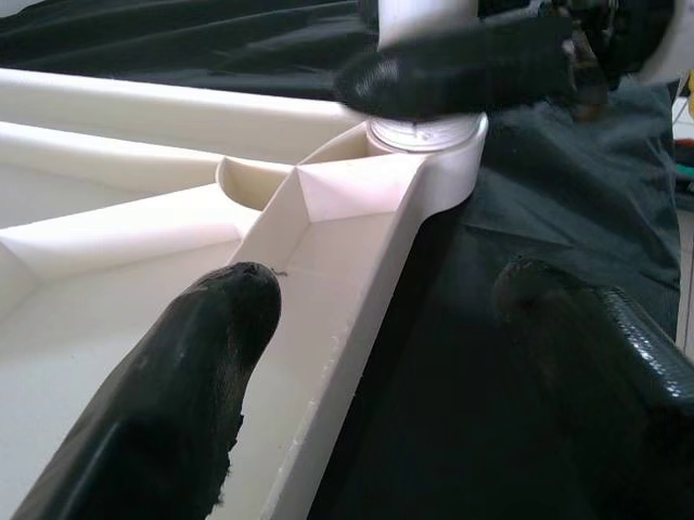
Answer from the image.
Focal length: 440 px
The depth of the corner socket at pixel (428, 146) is 7.6 inches.
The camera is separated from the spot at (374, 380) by 6.6 inches.
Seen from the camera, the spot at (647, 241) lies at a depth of 8.1 inches.
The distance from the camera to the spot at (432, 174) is 7.9 inches.
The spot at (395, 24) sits 5.8 inches from the camera.
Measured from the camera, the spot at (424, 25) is 5.7 inches away.
